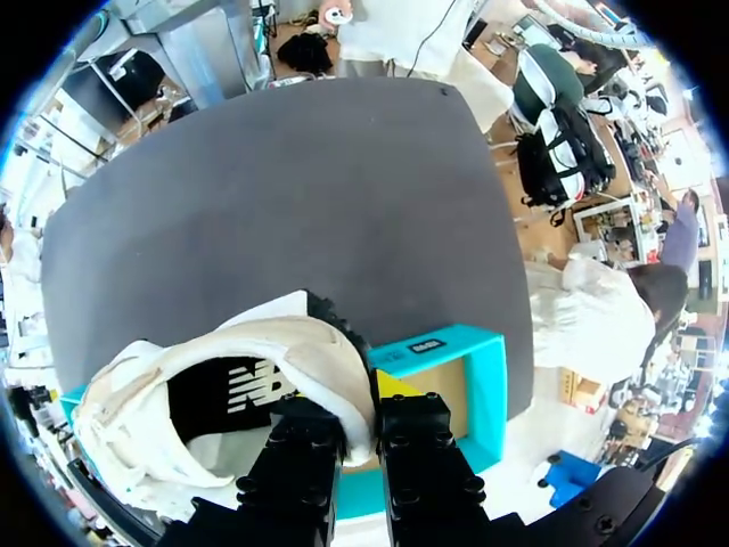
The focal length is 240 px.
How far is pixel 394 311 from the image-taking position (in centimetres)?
44.7

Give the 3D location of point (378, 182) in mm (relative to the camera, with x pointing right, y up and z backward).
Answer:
(33, 192, -454)

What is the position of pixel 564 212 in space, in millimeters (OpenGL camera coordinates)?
(1121, 370, -945)

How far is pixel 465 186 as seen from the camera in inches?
19.12

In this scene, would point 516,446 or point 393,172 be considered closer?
point 393,172

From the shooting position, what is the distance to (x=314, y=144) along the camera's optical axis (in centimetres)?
43.7

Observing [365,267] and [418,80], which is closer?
[365,267]

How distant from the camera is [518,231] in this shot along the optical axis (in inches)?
56.13

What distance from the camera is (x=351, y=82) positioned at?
1.500 ft

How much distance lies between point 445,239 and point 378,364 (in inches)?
11.13

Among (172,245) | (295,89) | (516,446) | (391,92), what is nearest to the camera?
(172,245)

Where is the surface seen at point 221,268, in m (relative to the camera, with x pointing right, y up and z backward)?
(-0.265, 0.021, -0.400)

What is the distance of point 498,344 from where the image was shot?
33.7 cm

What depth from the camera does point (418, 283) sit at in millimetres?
457

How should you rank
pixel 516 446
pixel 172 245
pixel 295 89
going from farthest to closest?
pixel 516 446
pixel 295 89
pixel 172 245

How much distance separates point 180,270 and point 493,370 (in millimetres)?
623

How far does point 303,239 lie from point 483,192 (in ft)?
1.39

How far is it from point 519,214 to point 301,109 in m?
1.60

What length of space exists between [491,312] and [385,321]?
0.25 meters

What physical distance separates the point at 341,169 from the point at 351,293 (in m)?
0.24

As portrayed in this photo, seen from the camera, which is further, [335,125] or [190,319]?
[335,125]

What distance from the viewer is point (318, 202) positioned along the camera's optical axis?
434mm

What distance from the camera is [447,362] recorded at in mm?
455
